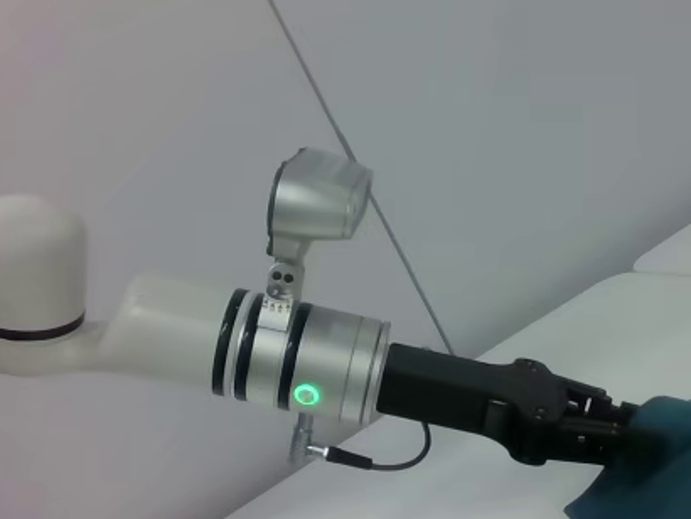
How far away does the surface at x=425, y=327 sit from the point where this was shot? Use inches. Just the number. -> 36.6
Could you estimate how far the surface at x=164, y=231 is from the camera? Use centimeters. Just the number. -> 84.8
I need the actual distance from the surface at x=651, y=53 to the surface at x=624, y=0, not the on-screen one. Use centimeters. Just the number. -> 5.6
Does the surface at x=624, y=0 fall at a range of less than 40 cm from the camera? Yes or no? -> no
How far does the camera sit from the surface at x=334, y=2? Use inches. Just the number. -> 34.1
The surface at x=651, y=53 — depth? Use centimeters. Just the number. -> 96.3
